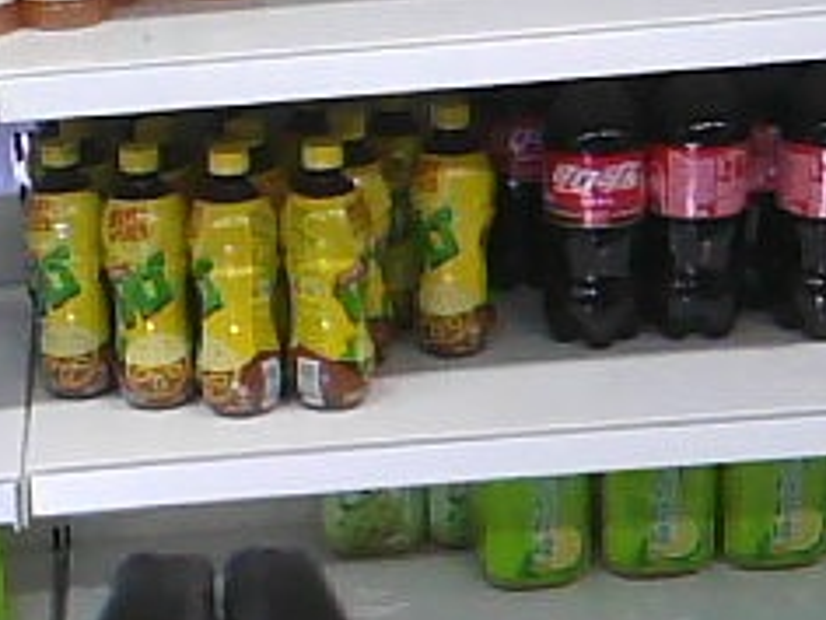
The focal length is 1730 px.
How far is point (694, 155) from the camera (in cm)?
132.2
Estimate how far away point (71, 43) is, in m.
1.209
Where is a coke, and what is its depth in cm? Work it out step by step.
Position in the image: (600, 159)
Opposite edges: (544, 213), (645, 213)
Span in pixels = 645 − 544 = 101 px
Actual span ≈ 7.8 cm
Depth = focal length × actual span / span in pixels = 1730 × 7.8 / 101 = 133.6 cm
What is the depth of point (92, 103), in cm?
114.6
